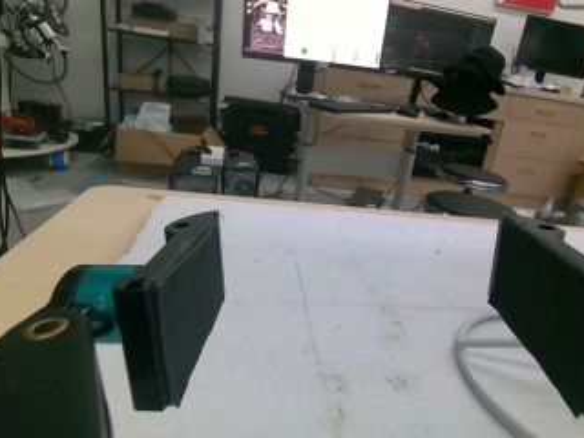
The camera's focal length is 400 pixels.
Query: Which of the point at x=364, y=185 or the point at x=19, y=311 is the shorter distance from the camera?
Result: The point at x=19, y=311
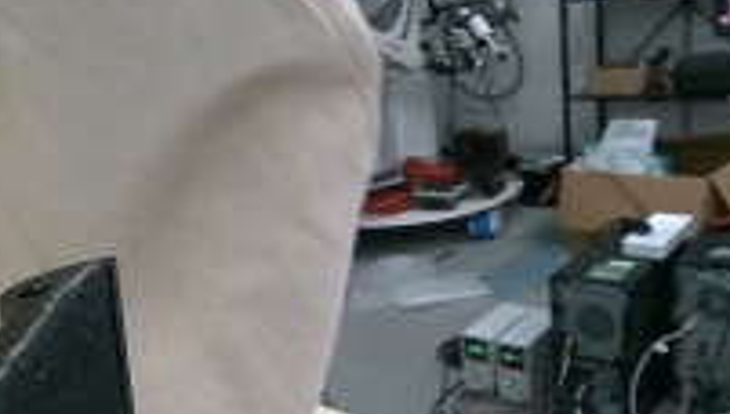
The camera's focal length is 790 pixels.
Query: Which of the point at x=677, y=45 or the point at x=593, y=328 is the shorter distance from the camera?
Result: The point at x=593, y=328
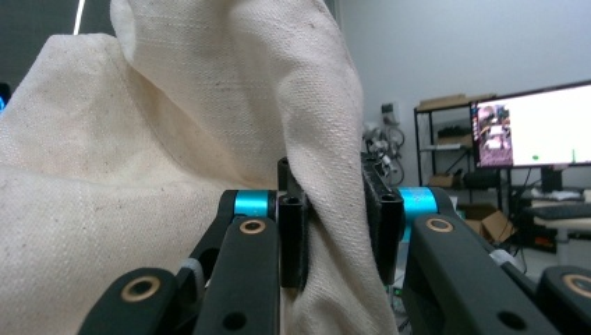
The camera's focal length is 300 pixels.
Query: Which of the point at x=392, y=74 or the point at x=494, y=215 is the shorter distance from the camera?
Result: The point at x=494, y=215
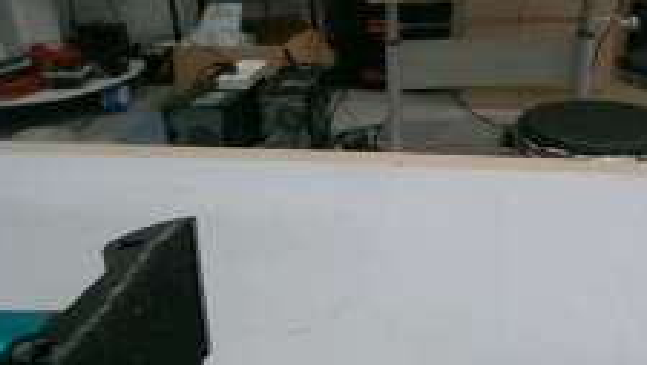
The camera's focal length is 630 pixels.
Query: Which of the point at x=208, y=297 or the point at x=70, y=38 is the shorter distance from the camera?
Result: The point at x=208, y=297
